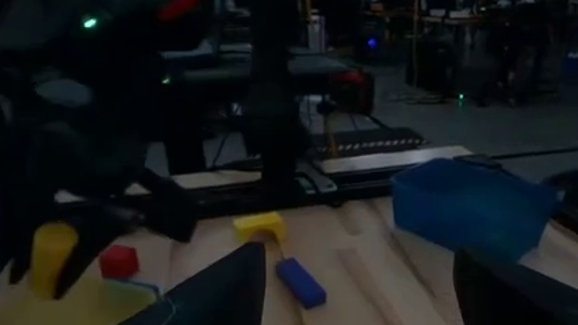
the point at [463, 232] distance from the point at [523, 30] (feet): 15.1
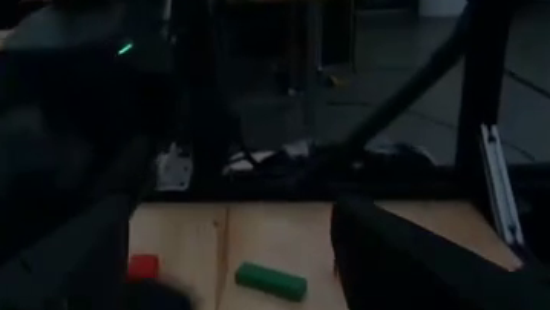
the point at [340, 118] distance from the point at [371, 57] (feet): 5.3
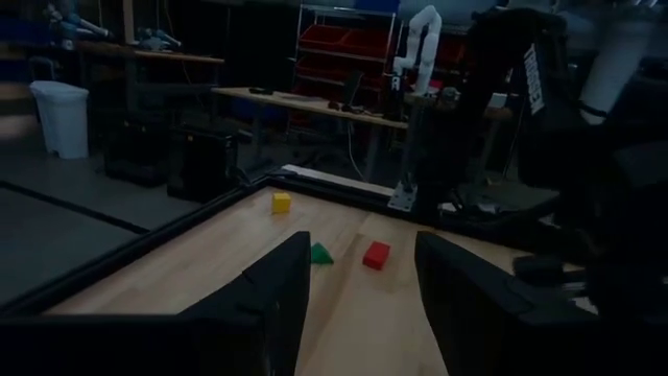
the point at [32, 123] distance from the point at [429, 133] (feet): 16.0
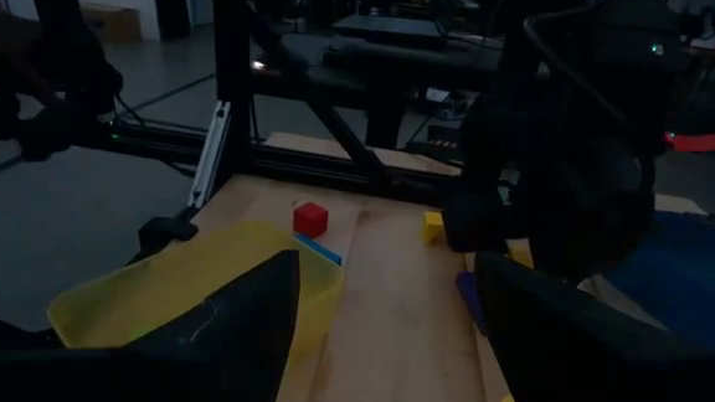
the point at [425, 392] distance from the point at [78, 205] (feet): 6.7
